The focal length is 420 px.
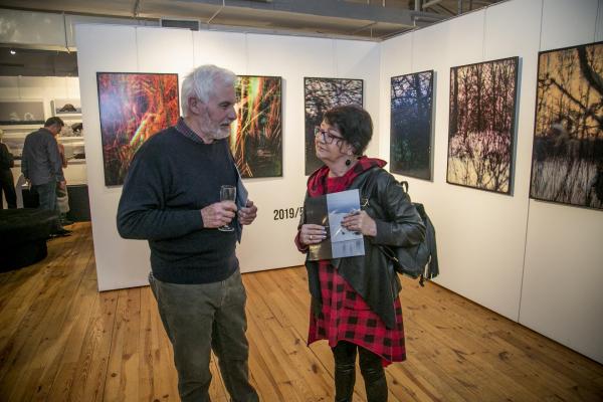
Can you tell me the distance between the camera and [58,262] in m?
5.54

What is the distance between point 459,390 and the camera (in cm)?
274

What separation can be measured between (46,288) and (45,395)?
88.3 inches

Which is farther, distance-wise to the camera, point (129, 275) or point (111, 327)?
point (129, 275)

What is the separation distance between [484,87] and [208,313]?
311 cm

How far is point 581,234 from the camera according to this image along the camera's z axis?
304 centimetres

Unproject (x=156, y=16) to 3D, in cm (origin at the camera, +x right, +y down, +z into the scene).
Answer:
(-172, -219, 497)

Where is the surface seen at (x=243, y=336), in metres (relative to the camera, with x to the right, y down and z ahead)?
(-0.30, 0.71, 2.20)

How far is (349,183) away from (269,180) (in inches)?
122

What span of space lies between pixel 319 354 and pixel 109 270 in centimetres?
261

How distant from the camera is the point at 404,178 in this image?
5.02m

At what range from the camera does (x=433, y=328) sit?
3.59m

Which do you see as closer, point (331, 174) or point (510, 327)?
point (331, 174)

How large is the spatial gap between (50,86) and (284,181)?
19.9ft

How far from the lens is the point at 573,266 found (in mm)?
3107

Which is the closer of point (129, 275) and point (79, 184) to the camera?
point (129, 275)

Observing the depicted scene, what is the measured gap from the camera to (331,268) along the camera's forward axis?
2.02m

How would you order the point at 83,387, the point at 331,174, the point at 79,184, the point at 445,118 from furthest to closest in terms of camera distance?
1. the point at 79,184
2. the point at 445,118
3. the point at 83,387
4. the point at 331,174

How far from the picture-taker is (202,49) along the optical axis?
453 cm

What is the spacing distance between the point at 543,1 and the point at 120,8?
14.1 feet

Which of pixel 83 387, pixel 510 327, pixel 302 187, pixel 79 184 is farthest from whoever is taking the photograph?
pixel 79 184

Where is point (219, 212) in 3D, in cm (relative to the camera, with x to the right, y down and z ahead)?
(-35, 5, 180)

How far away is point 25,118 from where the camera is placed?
8.30 meters
